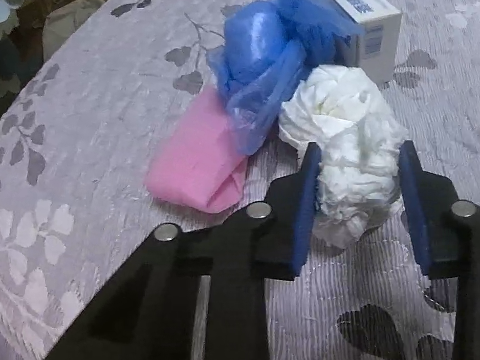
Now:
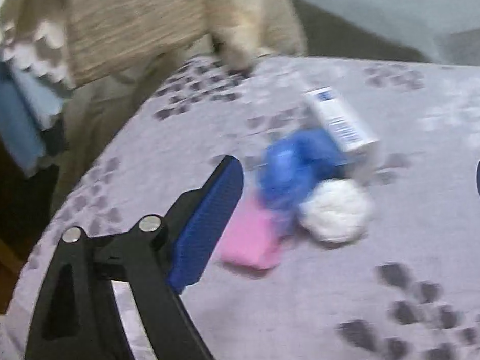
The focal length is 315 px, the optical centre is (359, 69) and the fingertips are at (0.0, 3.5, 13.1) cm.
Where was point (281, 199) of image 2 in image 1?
[248, 90]
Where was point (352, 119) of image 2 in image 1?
out of view
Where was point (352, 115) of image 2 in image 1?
out of view
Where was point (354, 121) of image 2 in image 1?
out of view
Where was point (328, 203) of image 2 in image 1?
[327, 97]
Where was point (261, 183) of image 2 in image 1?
[221, 70]
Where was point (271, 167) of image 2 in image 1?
[238, 38]
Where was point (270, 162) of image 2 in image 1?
[237, 30]
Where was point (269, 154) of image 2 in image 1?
[235, 19]
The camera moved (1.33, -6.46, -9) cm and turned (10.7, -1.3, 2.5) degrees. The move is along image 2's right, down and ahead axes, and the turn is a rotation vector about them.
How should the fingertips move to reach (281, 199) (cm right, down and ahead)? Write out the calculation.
In image 1: (248, 90)
Lens distortion: too large to triangulate
Estimated depth: about 22.2 cm
Right of the camera: about -6.0 cm
Down from the camera: about 10.0 cm
Offset = (right, down, depth) - fingertips = (-6.0, 10.0, 22.2) - (0.0, 3.5, 13.1) = (-6.0, 6.5, 9.1) cm
Is that point where the fingertips would close? no
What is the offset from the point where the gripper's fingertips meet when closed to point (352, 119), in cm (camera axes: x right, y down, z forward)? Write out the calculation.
In image 1: out of view, so can't triangulate
Estimated depth: about 30.3 cm
Right of the camera = (x - centre x) * depth / focal length = (352 - 359) * 30.3 / 315 = -0.7 cm
Down from the camera = (y - centre y) * depth / focal length = (119 - 69) * 30.3 / 315 = 4.8 cm
Offset = (right, down, depth) - fingertips = (-0.7, 4.8, 30.3) - (0.0, 3.5, 13.1) = (-0.7, 1.3, 17.2) cm
Is that point where the fingertips would close? no
